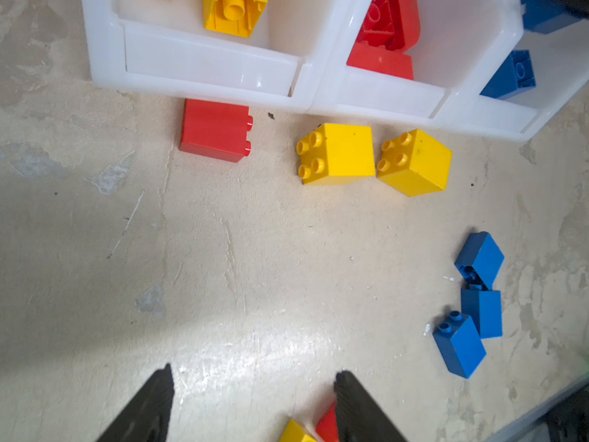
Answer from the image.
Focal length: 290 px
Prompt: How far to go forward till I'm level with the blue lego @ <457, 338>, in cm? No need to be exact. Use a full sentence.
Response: In the gripper's forward direction, the gap from the tips to the blue lego @ <457, 338> measures 11cm.

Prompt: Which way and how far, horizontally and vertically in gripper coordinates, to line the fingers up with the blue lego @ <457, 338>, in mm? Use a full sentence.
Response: In the gripper frame, pointing the fingers straight at the blue lego @ <457, 338> calls for a shift of 161mm to the right and 92mm down.

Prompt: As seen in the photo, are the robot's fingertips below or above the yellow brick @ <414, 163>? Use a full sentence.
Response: In the photo, the robot's fingertips are below the yellow brick @ <414, 163>.

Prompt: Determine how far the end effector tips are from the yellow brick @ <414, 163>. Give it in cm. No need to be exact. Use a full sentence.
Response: The distance separating the yellow brick @ <414, 163> from the fingertips is 18cm.

